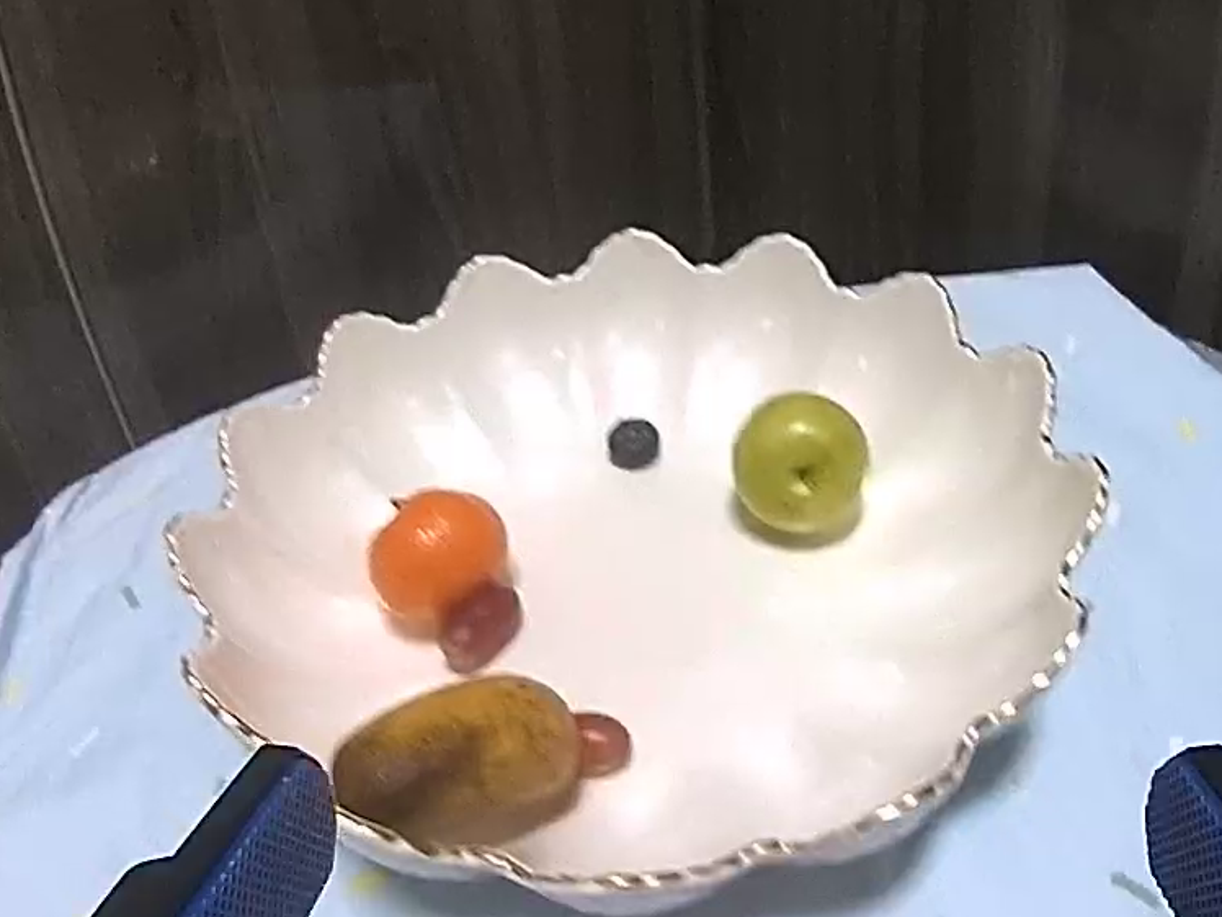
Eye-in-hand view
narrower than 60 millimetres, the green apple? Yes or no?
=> yes
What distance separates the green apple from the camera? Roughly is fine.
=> approximately 331 millimetres
